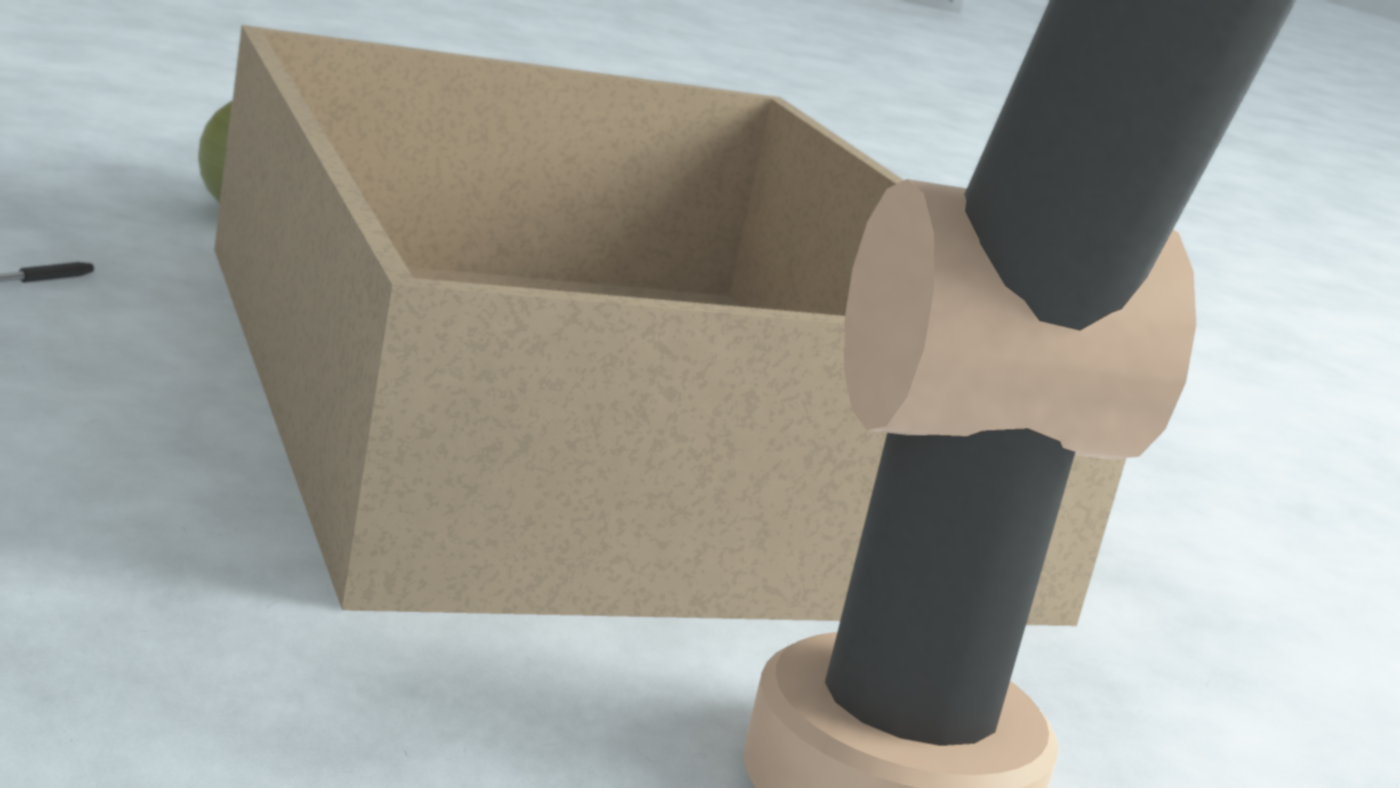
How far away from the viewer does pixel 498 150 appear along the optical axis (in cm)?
104.0

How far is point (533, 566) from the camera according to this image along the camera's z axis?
0.69 meters

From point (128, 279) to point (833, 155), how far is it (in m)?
0.36

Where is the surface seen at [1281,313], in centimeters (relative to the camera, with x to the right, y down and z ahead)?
(41.0, -5.7, 136.6)

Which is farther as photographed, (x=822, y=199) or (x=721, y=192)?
(x=721, y=192)

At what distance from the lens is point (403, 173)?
102.7cm

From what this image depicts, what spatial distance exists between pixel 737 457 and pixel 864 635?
12.5cm

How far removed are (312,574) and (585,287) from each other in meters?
0.41

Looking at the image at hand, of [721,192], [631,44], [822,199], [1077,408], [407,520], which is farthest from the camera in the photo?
[631,44]

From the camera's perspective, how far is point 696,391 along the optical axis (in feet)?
2.25

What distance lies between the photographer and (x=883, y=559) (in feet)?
1.92

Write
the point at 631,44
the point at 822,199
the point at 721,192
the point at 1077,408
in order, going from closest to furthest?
1. the point at 1077,408
2. the point at 822,199
3. the point at 721,192
4. the point at 631,44

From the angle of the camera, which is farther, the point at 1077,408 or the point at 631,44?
the point at 631,44

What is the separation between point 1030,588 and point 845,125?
1151mm

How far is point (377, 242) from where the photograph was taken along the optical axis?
2.210ft

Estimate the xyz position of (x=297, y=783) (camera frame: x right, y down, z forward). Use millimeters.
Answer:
(-118, 114, 567)

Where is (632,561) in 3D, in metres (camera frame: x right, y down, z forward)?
(-0.025, 0.061, 0.704)

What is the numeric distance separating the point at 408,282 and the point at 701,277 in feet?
1.58

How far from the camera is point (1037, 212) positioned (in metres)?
0.52

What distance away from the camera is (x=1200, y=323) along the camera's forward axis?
1.29 m

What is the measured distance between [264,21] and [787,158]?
2.353 feet

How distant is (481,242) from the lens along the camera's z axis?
41.61 inches

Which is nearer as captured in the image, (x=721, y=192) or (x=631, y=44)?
(x=721, y=192)
